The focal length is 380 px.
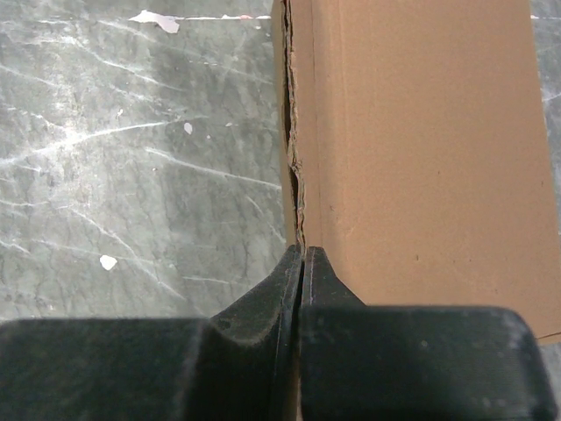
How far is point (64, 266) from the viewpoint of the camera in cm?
26.4

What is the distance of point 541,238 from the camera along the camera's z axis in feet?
0.766

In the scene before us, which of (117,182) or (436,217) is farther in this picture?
(117,182)

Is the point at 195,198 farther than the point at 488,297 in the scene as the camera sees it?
Yes

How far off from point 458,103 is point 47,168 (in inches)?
10.72

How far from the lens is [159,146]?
0.279m

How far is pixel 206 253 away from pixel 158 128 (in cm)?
9.5

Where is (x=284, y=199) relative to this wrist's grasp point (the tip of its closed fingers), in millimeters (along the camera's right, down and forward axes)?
(-7, -26, 133)

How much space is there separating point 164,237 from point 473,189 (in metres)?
0.208

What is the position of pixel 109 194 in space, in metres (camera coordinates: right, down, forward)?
(-0.115, -0.011, 0.272)

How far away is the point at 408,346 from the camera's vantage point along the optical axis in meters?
0.031

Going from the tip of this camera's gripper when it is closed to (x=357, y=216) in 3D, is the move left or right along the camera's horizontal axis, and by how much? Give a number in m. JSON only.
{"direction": "right", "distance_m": 0.032}

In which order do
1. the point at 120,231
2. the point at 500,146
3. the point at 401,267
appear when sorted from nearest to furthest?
the point at 401,267
the point at 500,146
the point at 120,231

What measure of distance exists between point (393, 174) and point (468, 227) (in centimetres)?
5.9

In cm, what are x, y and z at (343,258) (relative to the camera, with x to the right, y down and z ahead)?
(3.5, 2.6, 20.7)

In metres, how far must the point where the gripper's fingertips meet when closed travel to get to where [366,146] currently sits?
0.096

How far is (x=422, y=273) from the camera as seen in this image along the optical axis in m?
0.214

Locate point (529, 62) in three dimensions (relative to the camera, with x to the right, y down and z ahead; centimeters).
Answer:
(17.3, -10.3, 24.5)

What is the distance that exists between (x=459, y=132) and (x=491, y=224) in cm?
6.2

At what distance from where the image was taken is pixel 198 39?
29.1cm

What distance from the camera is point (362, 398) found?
1.13 inches

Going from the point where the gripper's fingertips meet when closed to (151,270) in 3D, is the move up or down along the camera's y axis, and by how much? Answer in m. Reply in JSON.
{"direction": "down", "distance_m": 0.023}

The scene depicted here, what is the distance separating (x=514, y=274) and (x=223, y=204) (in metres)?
0.201

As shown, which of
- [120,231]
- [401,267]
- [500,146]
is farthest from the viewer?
[120,231]

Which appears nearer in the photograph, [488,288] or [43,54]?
[488,288]

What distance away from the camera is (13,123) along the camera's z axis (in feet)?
0.885

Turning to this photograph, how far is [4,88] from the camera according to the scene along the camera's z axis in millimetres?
272
